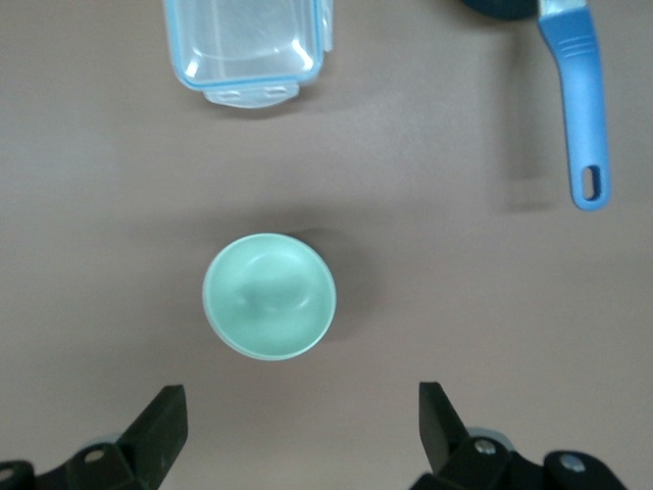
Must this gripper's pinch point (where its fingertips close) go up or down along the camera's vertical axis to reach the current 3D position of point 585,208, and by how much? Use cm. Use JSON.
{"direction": "up", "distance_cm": 9.0}

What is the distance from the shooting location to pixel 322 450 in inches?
19.21

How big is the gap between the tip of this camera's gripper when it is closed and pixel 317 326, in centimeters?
26.2

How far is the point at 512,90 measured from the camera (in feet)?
1.288

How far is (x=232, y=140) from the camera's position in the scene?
419 mm

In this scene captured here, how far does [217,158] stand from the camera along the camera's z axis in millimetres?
424

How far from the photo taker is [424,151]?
410mm

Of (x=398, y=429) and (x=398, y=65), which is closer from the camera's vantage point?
(x=398, y=65)

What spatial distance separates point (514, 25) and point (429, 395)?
0.391m

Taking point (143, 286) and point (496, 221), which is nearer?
point (496, 221)

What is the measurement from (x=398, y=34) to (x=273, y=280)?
0.936ft

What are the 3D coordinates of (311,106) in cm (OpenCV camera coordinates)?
(-1.8, -14.4, 40.7)

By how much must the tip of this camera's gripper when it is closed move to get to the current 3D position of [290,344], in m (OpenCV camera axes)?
(-0.032, 0.048, 0.270)

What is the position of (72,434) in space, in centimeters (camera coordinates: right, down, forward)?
(-33.0, 24.2, 50.4)

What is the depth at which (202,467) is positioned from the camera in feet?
1.642

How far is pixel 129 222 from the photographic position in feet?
1.455

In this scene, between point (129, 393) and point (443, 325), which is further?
point (129, 393)

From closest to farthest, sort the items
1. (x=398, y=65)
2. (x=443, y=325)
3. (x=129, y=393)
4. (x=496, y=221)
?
(x=398, y=65), (x=496, y=221), (x=443, y=325), (x=129, y=393)

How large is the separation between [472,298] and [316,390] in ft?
0.696

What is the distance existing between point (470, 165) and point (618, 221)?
6.61 inches

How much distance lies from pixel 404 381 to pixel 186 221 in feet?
1.023

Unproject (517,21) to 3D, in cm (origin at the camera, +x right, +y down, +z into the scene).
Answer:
(18.3, -21.8, 37.9)

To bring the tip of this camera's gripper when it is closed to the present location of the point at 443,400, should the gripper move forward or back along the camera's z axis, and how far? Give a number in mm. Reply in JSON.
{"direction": "back", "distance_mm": 34}

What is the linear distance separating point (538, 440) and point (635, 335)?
165mm

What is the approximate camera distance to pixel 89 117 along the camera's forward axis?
1.383 ft

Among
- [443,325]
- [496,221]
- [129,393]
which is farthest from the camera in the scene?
[129,393]

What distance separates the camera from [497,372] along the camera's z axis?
1.491 feet
